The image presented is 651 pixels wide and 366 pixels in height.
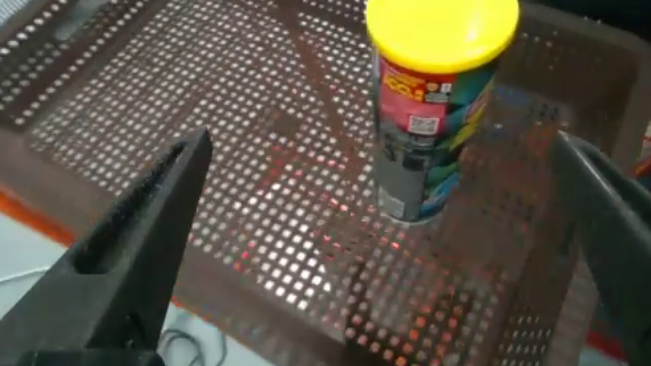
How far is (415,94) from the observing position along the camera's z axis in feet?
0.701

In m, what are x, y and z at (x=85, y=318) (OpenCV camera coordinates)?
(-0.040, 0.023, 0.074)

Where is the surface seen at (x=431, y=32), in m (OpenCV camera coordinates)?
(0.050, -0.071, 0.198)

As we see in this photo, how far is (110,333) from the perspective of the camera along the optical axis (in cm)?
7.6

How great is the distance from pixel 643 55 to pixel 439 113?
9.13 inches

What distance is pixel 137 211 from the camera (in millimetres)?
98

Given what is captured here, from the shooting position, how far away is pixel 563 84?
0.384m

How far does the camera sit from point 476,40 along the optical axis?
7.64 inches

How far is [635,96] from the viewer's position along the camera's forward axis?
323 mm

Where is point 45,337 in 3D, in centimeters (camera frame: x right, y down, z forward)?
(-4.4, 2.5, 7.1)

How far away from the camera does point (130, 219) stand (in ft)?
0.318

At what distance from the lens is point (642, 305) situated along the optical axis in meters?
0.085

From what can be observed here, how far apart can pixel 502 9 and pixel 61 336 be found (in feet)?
0.686

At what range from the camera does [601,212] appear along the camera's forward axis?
10.1cm

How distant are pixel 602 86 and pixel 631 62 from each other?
0.101 feet
